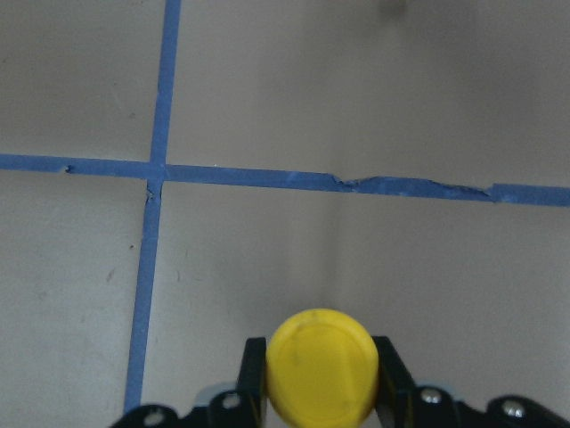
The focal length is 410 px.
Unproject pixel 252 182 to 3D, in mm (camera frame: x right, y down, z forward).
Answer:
(-20, -18, 237)

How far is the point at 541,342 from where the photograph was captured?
207 millimetres

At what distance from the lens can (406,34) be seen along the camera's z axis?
0.749 ft

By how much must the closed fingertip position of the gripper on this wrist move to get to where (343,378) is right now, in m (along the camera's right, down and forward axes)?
(0.007, -0.003, -0.024)

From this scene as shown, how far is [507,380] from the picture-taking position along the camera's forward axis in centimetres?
20.9

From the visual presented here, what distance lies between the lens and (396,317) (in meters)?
0.22

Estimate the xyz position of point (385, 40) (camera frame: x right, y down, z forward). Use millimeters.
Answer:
(55, -96, 230)

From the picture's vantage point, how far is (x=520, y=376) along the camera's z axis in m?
0.21

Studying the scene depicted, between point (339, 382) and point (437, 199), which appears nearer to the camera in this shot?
point (339, 382)

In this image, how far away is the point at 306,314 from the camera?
148 millimetres

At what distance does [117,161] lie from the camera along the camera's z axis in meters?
0.25

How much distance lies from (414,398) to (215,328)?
14.5 cm

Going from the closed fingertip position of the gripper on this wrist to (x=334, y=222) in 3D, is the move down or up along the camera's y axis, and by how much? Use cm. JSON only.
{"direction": "up", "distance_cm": 5.3}

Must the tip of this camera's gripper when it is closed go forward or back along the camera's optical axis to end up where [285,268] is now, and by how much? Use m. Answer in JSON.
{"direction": "forward", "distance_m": 0.071}

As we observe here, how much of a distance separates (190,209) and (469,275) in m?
0.16

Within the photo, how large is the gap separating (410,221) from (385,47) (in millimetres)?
97

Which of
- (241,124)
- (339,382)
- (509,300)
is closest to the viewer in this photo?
(339,382)

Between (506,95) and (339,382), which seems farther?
(506,95)

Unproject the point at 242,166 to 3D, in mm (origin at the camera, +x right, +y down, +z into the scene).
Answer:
(-25, -27, 238)

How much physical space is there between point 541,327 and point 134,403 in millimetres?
225

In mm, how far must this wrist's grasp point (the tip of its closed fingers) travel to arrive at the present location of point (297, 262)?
76

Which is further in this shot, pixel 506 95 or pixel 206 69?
pixel 206 69

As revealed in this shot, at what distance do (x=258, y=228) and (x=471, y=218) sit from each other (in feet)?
0.37

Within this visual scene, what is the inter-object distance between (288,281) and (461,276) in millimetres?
92

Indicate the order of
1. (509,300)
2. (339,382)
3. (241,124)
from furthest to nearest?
(241,124), (509,300), (339,382)

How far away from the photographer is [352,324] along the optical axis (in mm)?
145

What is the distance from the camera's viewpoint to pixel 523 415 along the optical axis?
0.329ft
